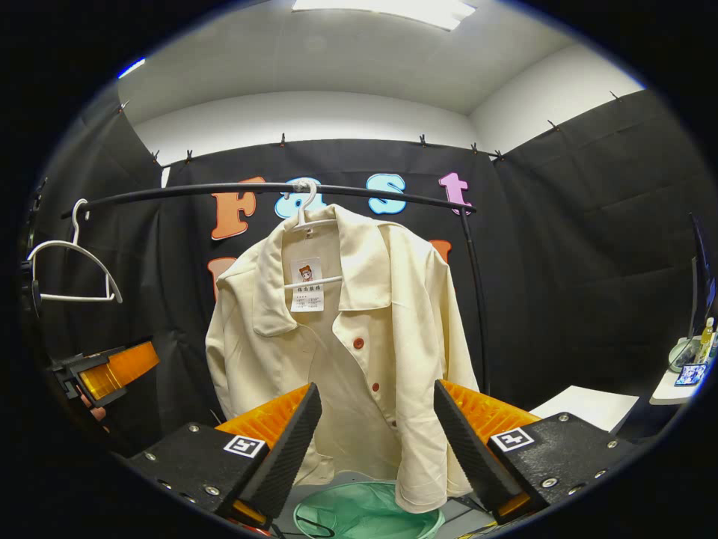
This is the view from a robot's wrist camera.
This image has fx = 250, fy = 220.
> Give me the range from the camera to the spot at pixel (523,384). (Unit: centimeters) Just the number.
100.9
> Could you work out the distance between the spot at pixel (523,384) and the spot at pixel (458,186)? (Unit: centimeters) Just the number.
136.3
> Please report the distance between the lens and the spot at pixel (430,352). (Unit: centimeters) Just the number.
26.3
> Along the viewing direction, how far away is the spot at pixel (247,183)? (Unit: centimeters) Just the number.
35.5
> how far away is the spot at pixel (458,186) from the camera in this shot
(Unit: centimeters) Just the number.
115.7
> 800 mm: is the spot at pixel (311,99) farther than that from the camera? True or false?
true
